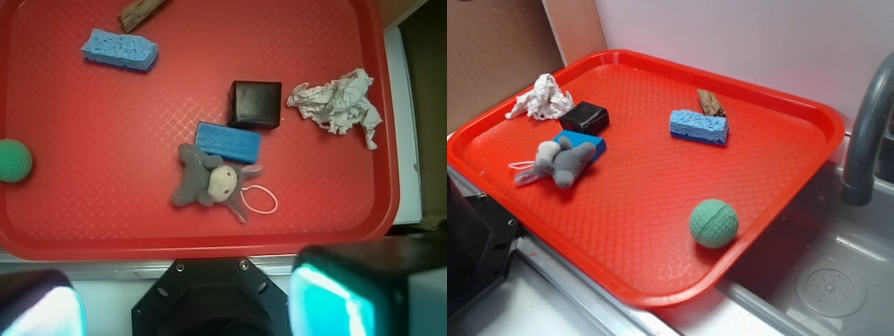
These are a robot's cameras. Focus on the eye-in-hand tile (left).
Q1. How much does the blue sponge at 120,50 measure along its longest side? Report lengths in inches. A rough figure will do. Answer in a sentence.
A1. The longest measurement of the blue sponge at 120,50 is around 3 in.

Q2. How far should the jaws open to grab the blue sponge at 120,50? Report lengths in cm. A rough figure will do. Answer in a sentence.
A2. The real width of the blue sponge at 120,50 is roughly 3 cm.

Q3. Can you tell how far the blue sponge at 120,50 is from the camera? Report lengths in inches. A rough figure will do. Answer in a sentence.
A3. From the lens, the blue sponge at 120,50 is about 10 in away.

